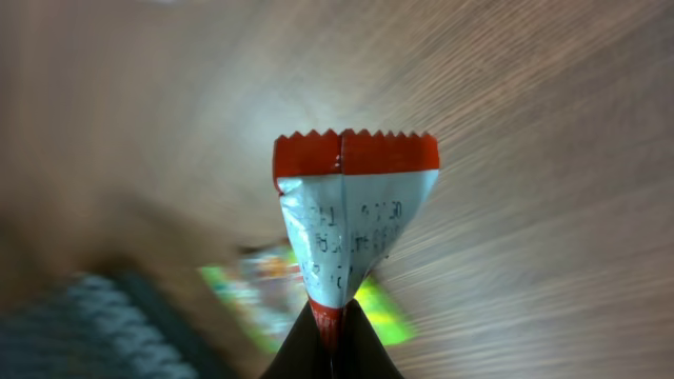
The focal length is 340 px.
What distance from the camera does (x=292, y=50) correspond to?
0.263m

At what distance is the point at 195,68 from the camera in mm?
312

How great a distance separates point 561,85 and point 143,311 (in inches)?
21.83

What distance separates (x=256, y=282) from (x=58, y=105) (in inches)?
13.90

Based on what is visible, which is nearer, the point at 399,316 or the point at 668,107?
the point at 668,107

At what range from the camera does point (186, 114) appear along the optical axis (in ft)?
1.121

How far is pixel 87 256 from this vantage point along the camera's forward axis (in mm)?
598

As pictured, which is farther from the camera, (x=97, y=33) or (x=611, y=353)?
(x=97, y=33)

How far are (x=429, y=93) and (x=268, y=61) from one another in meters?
0.132

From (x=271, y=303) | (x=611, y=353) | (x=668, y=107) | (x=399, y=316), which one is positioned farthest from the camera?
(x=271, y=303)

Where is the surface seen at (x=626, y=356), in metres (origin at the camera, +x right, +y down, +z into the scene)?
(0.213, 0.123, 0.247)

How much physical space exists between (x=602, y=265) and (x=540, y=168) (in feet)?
0.264

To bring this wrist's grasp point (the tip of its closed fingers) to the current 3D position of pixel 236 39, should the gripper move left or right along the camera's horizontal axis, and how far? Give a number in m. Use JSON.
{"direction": "left", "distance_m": 0.080}

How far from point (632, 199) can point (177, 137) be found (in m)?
0.386

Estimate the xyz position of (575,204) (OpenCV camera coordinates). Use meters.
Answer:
(0.157, 0.011, 0.220)

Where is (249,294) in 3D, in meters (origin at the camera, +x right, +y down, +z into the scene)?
(-0.090, 0.112, 0.361)

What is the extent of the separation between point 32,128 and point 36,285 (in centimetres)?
41.6

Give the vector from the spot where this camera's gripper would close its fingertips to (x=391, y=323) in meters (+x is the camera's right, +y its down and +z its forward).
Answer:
(0.054, 0.093, 0.228)

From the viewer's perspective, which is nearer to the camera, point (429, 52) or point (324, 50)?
point (429, 52)

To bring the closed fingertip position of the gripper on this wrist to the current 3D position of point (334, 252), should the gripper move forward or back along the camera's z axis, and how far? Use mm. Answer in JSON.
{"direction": "back", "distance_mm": 27}

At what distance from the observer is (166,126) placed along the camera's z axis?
363 mm

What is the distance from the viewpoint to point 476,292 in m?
0.280

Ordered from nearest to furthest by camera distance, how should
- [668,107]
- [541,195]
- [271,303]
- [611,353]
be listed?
1. [668,107]
2. [541,195]
3. [611,353]
4. [271,303]

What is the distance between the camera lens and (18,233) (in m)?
0.701

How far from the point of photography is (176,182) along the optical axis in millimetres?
396

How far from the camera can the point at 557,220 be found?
0.750ft

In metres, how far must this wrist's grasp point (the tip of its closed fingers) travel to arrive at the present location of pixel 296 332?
0.026
